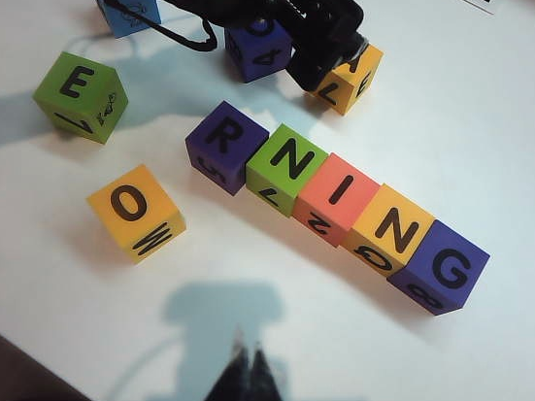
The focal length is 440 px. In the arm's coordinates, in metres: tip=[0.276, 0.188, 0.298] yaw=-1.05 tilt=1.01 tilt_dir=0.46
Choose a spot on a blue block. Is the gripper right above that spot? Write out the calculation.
Blue block: at (131, 8)
Going straight down, the gripper lands at: (244, 391)
Error right in the picture ≈ -0.133 m
Error up in the picture ≈ 0.332 m
Picture right, in the arm's axes = (cos(yaw), sin(yaw)) = (cos(-1.05), sin(-1.05)) = (0.498, -0.867)
Picture up, in the arm's axes = (-sin(yaw), cos(yaw)) = (0.867, 0.498)
Move = error right × picture right + error up × picture up = -0.133 × (0.498, -0.867) + 0.332 × (0.867, 0.498) = (0.222, 0.281) m
Goal = tip + move = (0.276, 0.188) + (0.222, 0.281) = (0.498, 0.469) m
Distance to move = √(0.222² + 0.281²) = 0.358 m
Lined up (within 0.02 m)? 0.358 ≥ 0.02, so no
